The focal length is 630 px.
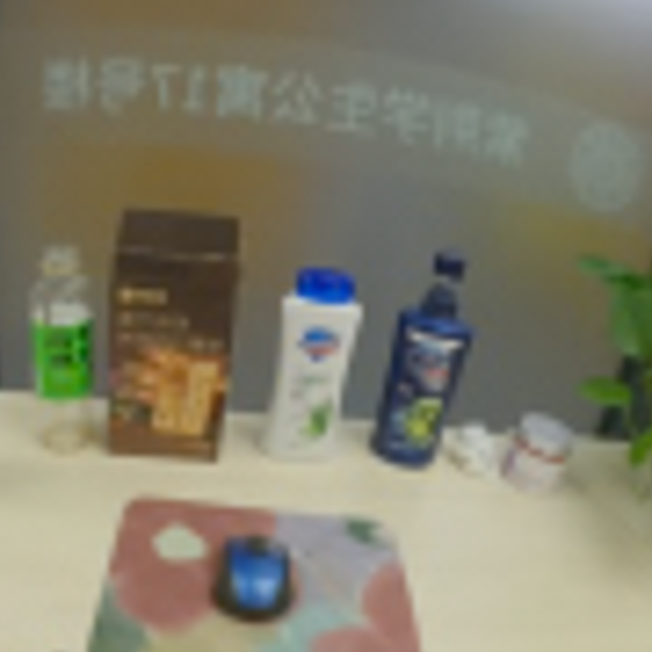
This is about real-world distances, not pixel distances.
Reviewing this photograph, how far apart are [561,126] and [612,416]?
463mm

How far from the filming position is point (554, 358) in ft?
2.944

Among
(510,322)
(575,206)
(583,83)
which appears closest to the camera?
(583,83)

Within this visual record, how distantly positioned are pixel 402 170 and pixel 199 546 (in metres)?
0.505

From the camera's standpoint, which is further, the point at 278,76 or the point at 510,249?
the point at 510,249

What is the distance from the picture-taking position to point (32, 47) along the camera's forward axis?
0.651 m

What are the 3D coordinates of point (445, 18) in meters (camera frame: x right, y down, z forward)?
(0.158, -0.381, 0.703)

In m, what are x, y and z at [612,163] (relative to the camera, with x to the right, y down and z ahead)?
(0.400, -0.236, 0.793)

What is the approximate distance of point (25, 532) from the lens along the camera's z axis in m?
0.489

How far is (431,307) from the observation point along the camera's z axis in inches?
25.68

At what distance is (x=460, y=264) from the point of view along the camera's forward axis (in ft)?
2.061

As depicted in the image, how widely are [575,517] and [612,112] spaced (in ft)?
1.731

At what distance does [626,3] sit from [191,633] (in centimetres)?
90.8

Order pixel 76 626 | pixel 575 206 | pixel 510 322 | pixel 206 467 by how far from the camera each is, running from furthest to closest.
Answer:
1. pixel 510 322
2. pixel 575 206
3. pixel 206 467
4. pixel 76 626

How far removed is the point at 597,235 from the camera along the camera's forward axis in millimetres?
832

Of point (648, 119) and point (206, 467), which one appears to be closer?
point (206, 467)

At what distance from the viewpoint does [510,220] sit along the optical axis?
0.811 meters

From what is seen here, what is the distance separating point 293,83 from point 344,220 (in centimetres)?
18.2

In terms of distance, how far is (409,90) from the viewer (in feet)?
2.409

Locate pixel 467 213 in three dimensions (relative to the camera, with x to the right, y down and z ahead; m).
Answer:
(0.185, -0.148, 0.802)

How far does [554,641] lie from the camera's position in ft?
1.587

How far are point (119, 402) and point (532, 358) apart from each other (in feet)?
1.917

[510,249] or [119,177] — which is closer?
[119,177]
